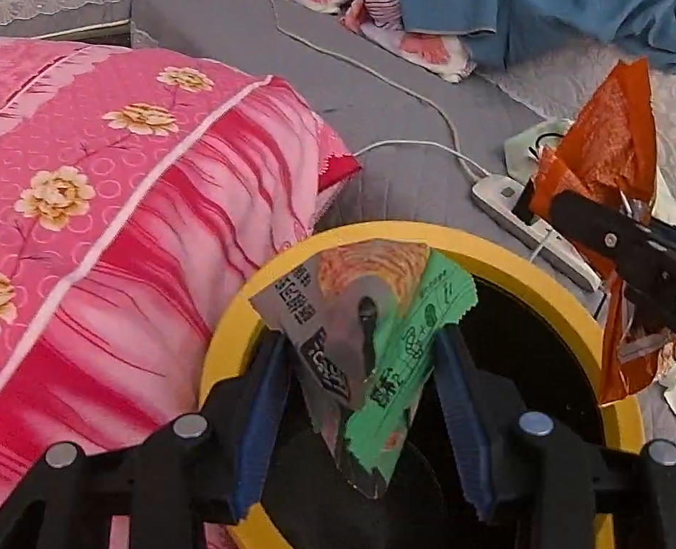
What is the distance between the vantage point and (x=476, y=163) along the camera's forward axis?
606mm

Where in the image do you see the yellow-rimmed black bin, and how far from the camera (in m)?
(628, 428), 0.230 m

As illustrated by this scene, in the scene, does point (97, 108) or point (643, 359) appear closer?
point (643, 359)

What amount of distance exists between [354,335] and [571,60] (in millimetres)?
945

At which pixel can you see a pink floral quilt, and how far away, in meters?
(1, 248), 0.179 meters

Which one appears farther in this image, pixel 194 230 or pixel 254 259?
pixel 254 259

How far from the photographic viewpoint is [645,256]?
10.9cm

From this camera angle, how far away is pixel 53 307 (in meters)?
0.171

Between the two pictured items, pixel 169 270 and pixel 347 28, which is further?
pixel 347 28

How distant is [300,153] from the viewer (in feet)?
1.251

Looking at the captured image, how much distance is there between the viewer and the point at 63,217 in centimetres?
20.4

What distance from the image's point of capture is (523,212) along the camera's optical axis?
1.567 ft

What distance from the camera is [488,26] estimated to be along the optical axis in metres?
0.757

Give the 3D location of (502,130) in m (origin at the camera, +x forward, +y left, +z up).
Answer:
(0.722, -0.293, 0.253)

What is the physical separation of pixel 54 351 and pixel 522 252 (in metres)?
0.469

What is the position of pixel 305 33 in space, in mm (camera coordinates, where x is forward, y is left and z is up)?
(855, 75, 516)

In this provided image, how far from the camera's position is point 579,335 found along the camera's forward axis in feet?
0.919

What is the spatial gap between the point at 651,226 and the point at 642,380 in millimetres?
67

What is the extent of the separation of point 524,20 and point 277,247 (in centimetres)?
74.6

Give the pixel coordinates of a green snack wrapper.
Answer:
(361, 356)
